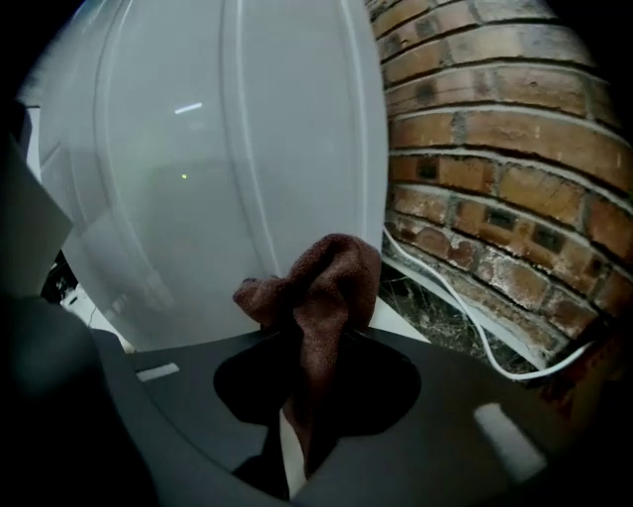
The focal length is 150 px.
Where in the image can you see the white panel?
(218, 149)

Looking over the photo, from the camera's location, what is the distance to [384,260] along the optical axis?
0.331m

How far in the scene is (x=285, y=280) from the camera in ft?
0.311

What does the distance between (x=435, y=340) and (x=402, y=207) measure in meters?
0.280

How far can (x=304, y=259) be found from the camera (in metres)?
0.098

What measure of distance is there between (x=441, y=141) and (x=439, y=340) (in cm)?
35.2

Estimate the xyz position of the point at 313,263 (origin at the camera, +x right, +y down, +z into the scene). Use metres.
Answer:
(-0.004, 0.010, 0.096)

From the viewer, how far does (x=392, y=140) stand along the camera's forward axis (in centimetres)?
22.6

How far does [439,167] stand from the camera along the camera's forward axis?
0.568 ft

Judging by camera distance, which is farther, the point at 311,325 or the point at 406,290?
the point at 406,290

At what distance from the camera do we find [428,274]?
0.242 m

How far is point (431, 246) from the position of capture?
229mm

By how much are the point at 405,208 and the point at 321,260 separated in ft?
0.806

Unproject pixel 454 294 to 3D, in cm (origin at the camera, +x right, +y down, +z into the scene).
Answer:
(22.9, 7.7, 19.5)

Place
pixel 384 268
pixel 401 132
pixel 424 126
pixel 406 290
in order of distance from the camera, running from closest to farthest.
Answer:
pixel 424 126 → pixel 401 132 → pixel 406 290 → pixel 384 268

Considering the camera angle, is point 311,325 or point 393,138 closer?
point 311,325

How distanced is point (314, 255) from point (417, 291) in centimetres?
26.9

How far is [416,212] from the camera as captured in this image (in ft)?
0.781

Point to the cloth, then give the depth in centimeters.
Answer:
(321,288), 9.1 centimeters
